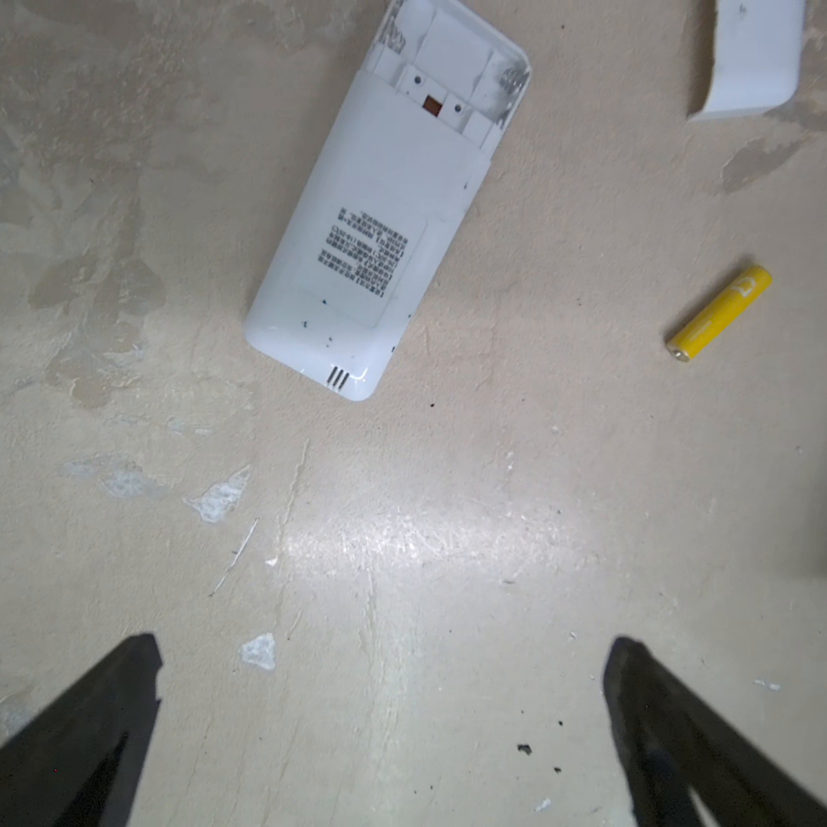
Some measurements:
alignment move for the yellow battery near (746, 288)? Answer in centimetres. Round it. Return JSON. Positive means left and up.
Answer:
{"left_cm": -15, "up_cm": 4}
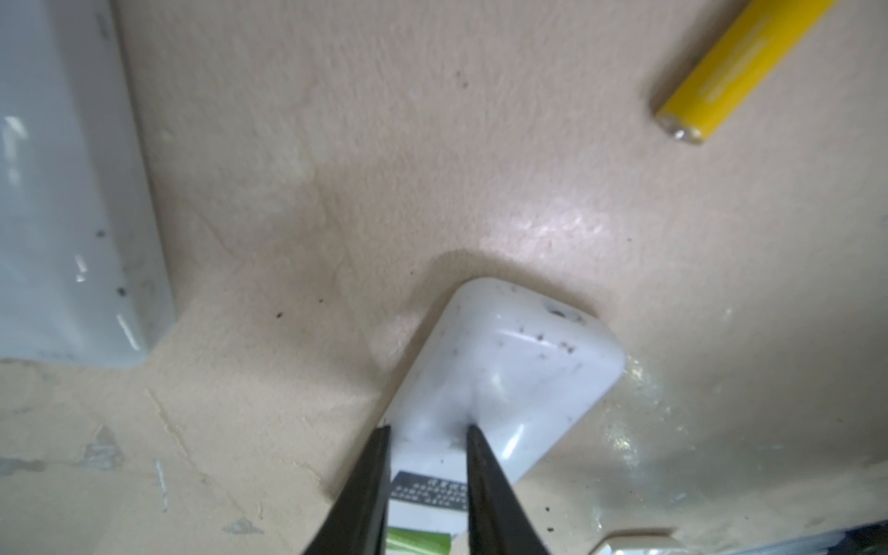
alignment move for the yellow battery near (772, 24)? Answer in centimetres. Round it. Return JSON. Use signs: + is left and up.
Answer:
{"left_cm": -6, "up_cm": 10}
